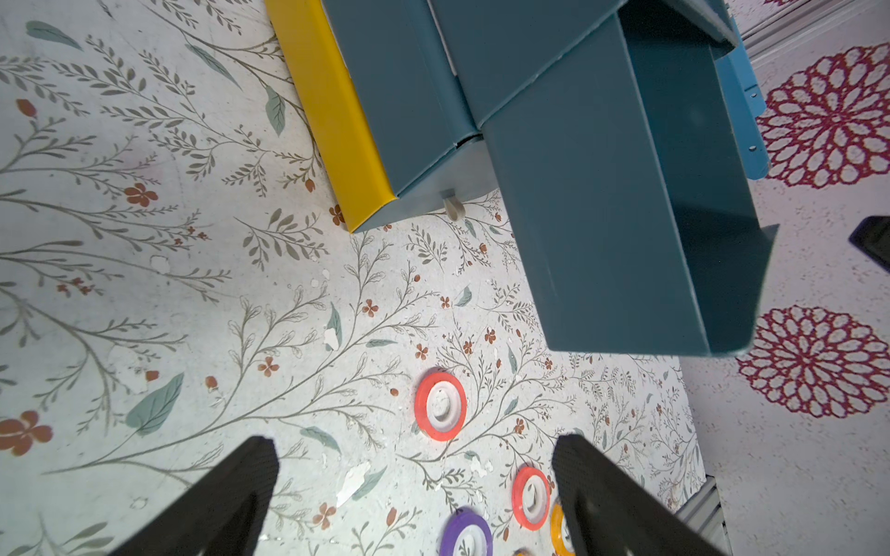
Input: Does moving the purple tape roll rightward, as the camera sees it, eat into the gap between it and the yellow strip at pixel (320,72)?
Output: no
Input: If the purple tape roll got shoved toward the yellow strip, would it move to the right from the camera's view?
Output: no
